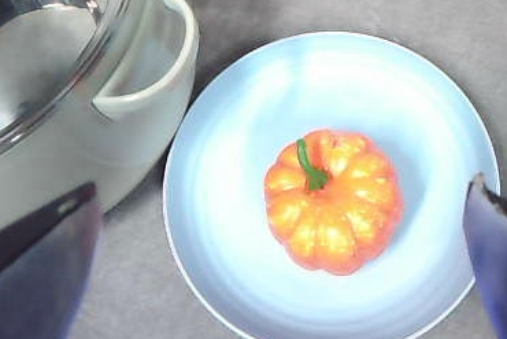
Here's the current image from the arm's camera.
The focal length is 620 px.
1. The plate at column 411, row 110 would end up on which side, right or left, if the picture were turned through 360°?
right
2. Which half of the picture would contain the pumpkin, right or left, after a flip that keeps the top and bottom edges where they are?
left
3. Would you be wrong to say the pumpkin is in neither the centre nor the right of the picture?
yes
